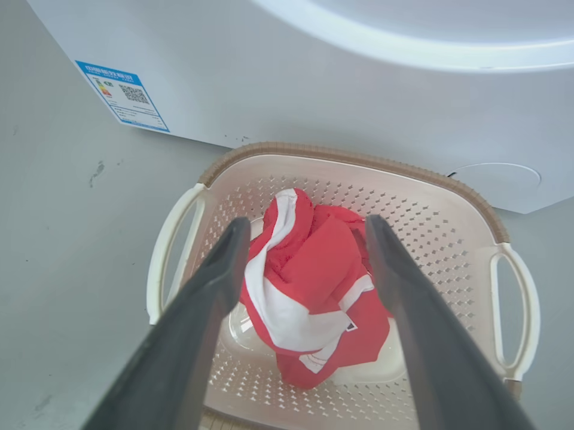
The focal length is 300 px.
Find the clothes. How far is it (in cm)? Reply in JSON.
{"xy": [311, 292], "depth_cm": 24.8}
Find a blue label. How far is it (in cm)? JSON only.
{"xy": [122, 95], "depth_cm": 34.3}
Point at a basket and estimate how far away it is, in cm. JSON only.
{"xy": [472, 209], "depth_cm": 29.8}
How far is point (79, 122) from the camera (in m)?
0.429
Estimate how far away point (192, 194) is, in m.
0.248
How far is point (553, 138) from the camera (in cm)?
27.3
